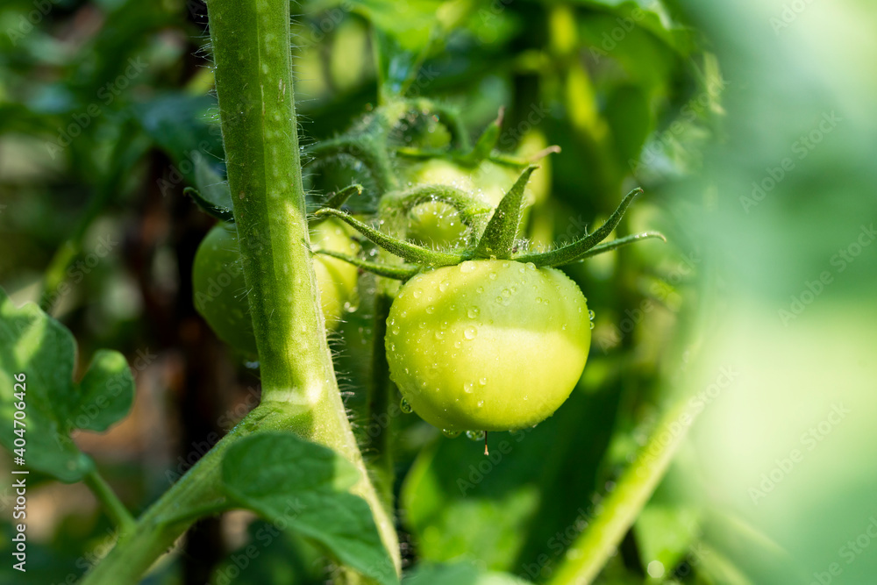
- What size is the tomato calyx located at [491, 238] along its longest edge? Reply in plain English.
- I'd guess 7.1 centimeters.
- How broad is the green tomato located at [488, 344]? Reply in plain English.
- 4.3 centimeters, roughly.
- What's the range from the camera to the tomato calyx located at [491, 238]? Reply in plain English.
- Its depth is about 25.3 centimeters.
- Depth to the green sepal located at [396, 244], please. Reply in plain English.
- 25.0 centimeters, roughly.
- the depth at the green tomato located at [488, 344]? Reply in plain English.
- Estimated at 24.5 centimeters.
